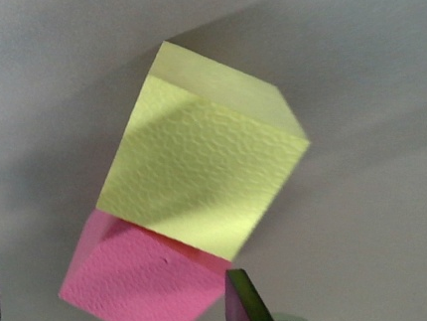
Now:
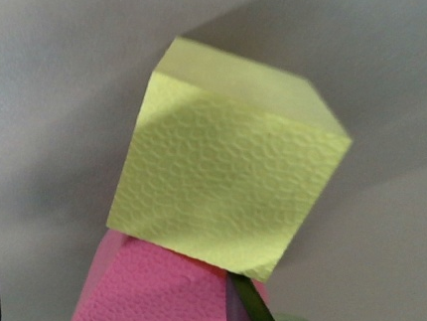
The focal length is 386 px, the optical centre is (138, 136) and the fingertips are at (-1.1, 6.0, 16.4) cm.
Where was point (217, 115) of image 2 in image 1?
[200, 115]
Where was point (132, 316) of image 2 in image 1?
[115, 288]
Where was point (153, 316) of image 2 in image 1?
[133, 289]
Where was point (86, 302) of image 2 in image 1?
[75, 275]
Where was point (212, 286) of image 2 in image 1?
[185, 267]
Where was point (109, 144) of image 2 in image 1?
[95, 134]
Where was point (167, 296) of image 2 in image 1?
[146, 273]
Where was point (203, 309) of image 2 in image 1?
[176, 285]
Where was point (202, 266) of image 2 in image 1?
[178, 248]
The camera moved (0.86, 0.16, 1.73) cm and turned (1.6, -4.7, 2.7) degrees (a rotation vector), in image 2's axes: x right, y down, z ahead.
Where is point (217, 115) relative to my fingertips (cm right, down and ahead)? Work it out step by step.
Match in image 1: (200, 115)
Lens distortion: small
With the camera's turn undone = (200, 115) rotated by (-1.6, 4.7, -2.7) degrees = (232, 122)
Disparity in x = 232 - 217 = 15 px
Pixels from centre = 232 - 138 = 94 px
Depth = (focal length · move right - pixels from centre · move ahead) / disparity = (386 · 0.86 - 94 · 1.73) / 15 = (331.96 - 162.62) / 15 = 169.34 / 15 = 11.3 cm
Right of the camera = (x - centre x) · depth / focal length = (217 - 138) · 11.3 / 386 = 2.3 cm
Down from the camera = (y - centre y) · depth / focal length = (115 - 136) · 11.3 / 386 = -0.6 cm
Offset = (right, down, depth) - fingertips = (2.3, -0.6, 11.3) - (-1.1, 6.0, 16.4) = (3.4, -6.6, -5.1) cm
Would the fingertips close on that exact spot? no
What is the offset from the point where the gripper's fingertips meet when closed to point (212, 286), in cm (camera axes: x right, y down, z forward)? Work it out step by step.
Match in image 1: (185, 267)
Lens distortion: small
With the camera's turn undone = (185, 267) rotated by (-1.6, 4.7, -2.7) degrees = (225, 278)
Disparity in x = 225 - 212 = 13 px
Pixels from centre = 225 - 138 = 87 px
Depth = (focal length · move right - pixels from centre · move ahead) / disparity = (386 · 0.86 - 87 · 1.73) / 13 = (331.96 - 150.51) / 13 = 181.45 / 13 = 14.0 cm
Right of the camera = (x - centre x) · depth / focal length = (212 - 138) · 14.0 / 386 = 2.7 cm
Down from the camera = (y - centre y) · depth / focal length = (286 - 136) · 14.0 / 386 = 5.4 cm
Offset = (right, down, depth) - fingertips = (2.7, 5.4, 14.0) - (-1.1, 6.0, 16.4) = (3.8, -0.6, -2.4) cm
Would the fingertips close on that exact spot? maybe
